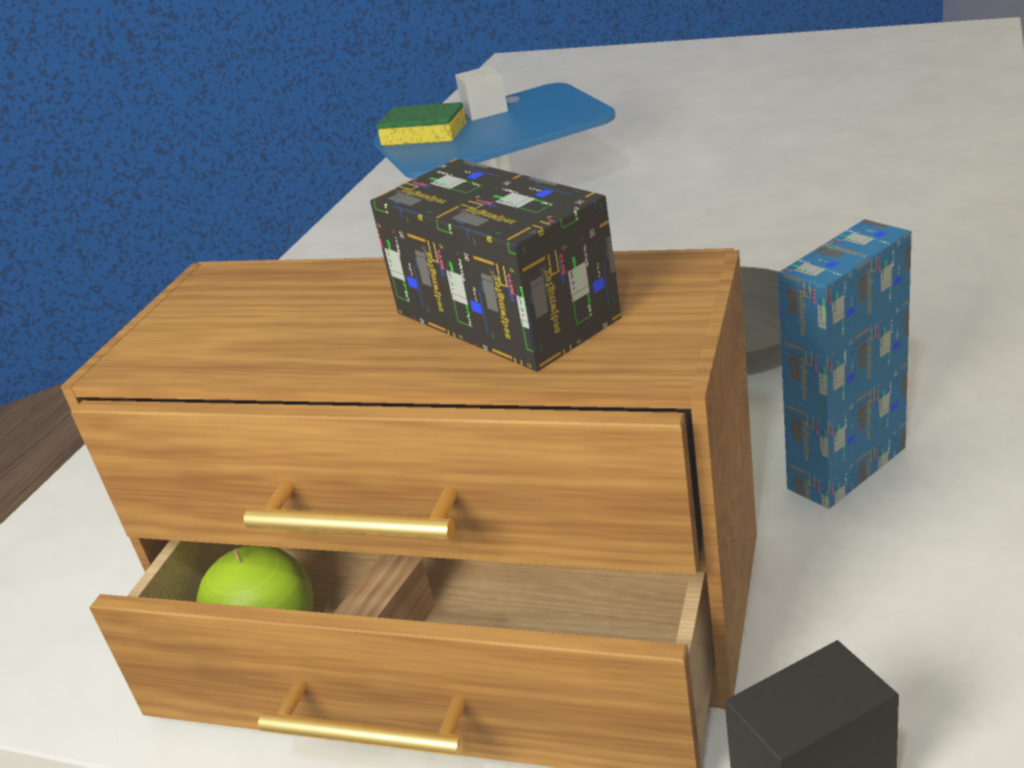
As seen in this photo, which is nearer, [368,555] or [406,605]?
[406,605]

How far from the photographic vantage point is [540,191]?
0.593 meters

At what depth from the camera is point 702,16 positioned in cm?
371.4

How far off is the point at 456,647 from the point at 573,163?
0.943 m

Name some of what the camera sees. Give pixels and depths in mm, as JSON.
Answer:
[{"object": "sponge", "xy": [421, 124], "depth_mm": 1226}]

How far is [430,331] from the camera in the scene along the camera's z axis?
0.639 m

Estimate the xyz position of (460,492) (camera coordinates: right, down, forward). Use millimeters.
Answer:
(-28, 59, 600)

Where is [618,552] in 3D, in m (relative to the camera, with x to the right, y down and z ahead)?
(0.057, 0.090, 0.593)

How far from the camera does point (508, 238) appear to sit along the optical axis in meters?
0.549

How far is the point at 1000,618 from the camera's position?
67.9cm

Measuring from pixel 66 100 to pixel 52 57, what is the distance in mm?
111

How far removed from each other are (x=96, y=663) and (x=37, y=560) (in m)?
0.156

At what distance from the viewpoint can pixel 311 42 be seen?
3123mm

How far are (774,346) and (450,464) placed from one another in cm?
41.0

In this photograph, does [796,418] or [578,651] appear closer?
[578,651]

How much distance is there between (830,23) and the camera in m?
3.988

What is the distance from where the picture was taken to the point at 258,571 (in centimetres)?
71.2

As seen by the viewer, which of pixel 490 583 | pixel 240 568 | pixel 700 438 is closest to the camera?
pixel 700 438
